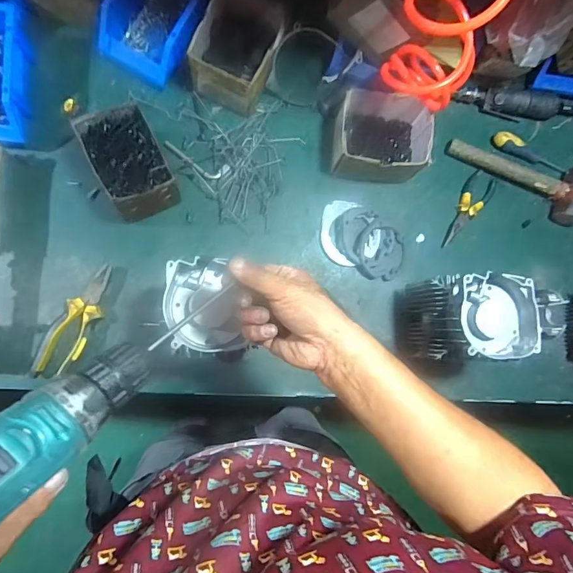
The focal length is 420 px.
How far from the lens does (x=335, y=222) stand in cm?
74.3

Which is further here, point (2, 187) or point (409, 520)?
point (2, 187)

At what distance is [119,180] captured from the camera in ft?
2.08

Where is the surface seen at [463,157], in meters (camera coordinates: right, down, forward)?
(0.319, -0.228, 0.759)

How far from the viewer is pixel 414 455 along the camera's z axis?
364 millimetres

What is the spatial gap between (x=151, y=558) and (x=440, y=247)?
2.163ft

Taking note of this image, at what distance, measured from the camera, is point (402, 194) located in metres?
0.76

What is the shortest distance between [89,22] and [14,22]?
0.340ft

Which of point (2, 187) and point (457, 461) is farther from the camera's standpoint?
point (2, 187)

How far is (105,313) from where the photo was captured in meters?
0.70

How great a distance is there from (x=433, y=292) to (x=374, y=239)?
17.4cm

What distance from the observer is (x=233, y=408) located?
1291mm

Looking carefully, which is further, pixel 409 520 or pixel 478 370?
pixel 478 370

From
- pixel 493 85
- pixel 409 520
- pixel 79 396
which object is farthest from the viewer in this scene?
pixel 493 85

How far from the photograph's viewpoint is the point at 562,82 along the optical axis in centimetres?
78.2

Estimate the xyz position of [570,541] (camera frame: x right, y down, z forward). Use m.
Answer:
(0.192, 0.172, 0.270)

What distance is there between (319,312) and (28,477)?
0.24 metres

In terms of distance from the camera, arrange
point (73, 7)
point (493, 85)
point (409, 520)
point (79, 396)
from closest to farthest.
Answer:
point (79, 396) → point (409, 520) → point (73, 7) → point (493, 85)

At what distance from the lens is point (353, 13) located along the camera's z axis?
24.95 inches

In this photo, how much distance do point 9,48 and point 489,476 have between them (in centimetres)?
81.4

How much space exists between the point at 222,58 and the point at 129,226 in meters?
0.32

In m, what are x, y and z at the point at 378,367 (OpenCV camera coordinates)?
(0.084, 0.074, 0.377)

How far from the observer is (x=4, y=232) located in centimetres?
68.8
